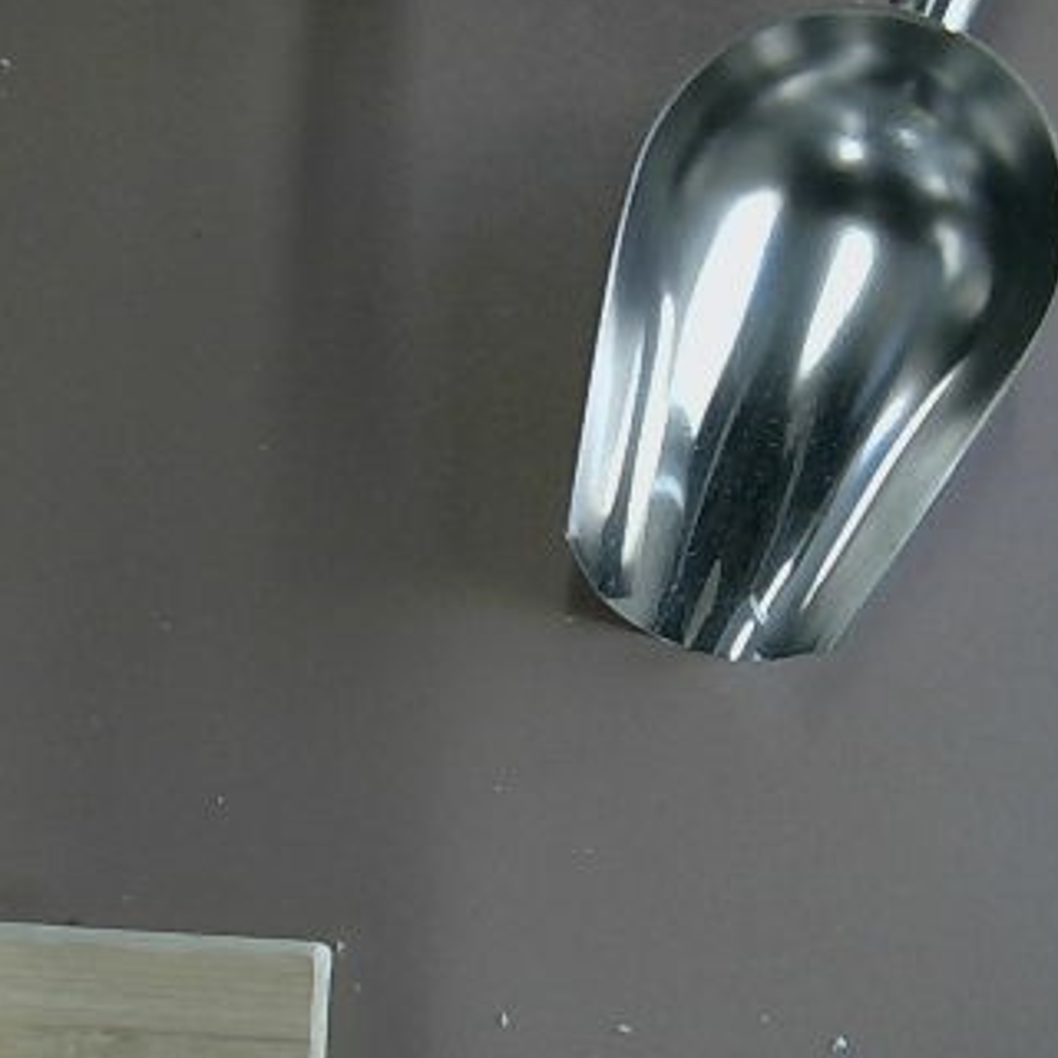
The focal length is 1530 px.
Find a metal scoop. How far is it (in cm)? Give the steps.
Pixel: (841, 239)
Opposite edges: (633, 179), (1049, 298)
Apparent span = sqrt((1049 - 633)^2 + (298 - 179)^2) = 433 px
Real span ≈ 9.6 cm
Distance from the camera = focal length * real span / apparent span = 1530 * 9.6 / 433 = 33.9 cm
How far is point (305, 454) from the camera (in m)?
0.376
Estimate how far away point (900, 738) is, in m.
0.372
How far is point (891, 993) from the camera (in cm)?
37.0
